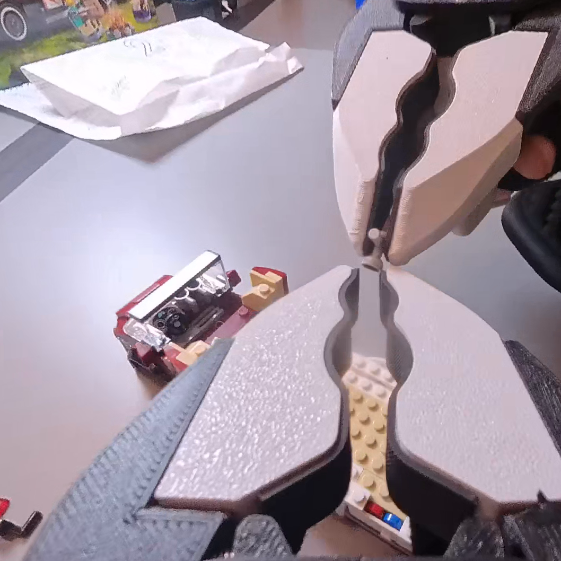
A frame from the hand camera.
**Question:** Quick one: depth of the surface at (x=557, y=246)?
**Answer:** 0.257m.

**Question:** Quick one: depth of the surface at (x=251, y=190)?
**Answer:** 0.369m.

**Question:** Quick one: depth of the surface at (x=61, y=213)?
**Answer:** 0.365m.

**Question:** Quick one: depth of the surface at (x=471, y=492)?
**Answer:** 0.058m.

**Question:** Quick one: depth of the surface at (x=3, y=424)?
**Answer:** 0.238m.

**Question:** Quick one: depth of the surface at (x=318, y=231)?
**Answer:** 0.322m.

